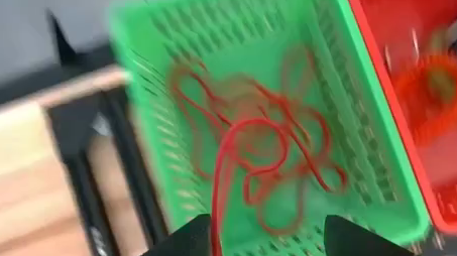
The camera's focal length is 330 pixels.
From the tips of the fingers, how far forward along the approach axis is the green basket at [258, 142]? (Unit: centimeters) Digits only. 10.5
